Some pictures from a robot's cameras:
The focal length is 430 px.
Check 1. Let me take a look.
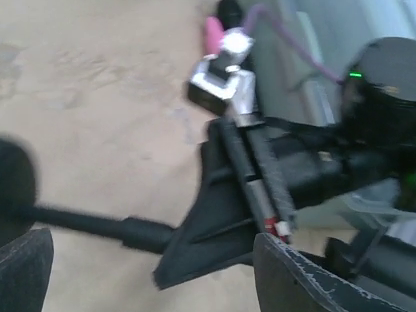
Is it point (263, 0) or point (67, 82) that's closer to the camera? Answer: point (67, 82)
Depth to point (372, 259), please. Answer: 32.6cm
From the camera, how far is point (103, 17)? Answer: 55.6cm
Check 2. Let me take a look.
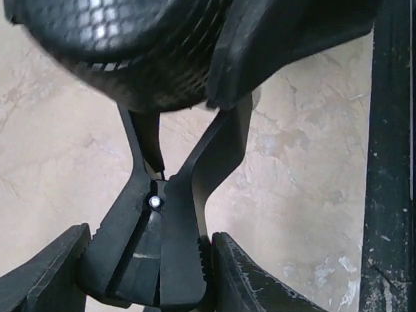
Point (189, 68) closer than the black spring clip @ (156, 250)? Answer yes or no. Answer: yes
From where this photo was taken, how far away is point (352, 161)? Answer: 38.9cm
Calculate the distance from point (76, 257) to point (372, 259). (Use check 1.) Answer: 25.7cm
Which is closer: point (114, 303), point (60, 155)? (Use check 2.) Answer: point (114, 303)
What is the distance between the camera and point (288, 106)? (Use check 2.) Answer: 42.4cm
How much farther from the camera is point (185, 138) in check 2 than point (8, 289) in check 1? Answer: 31.1cm
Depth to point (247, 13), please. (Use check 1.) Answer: 65.1cm
